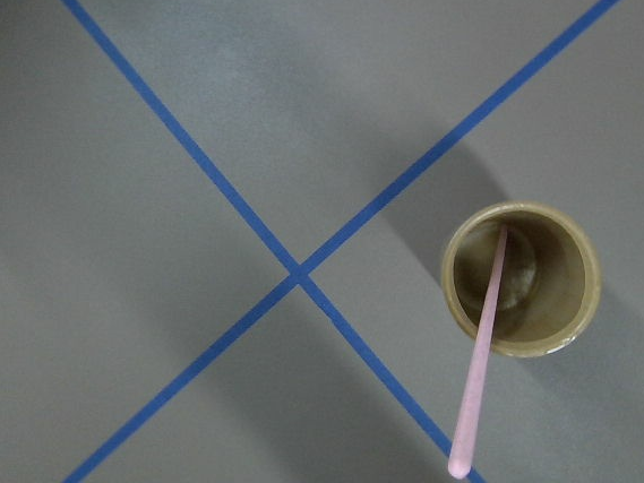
Question: Does the width of the tan cup exceed 0.1m? True or false?
Answer: false

